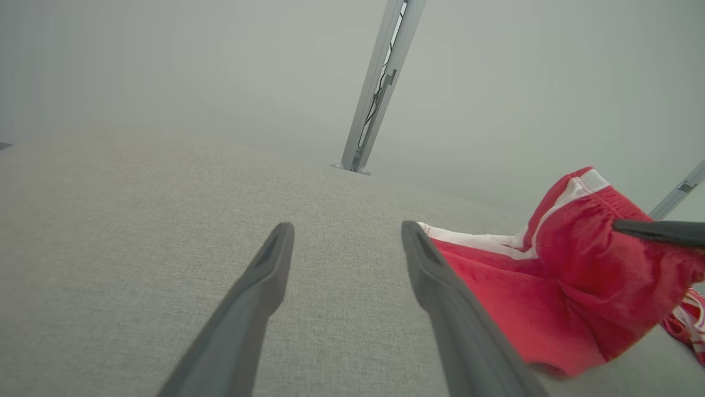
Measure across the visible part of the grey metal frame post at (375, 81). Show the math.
Physical size ≈ 7.0 cm
Edge pixels: (365, 78), (394, 88)
Apparent size = √((394 − 365)² + (88 − 78)²) = 31 px
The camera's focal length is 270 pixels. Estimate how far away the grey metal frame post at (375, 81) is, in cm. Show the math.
Distance = focal length × physical size / apparent size = 270 × 7.0 / 31 = 61.0 cm
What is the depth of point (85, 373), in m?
0.139
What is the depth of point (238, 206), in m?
0.285
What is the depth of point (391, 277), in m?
0.255
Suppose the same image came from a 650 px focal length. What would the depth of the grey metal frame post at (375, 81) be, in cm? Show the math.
Distance = focal length × physical size / apparent size = 650 × 7.0 / 31 = 146.8 cm
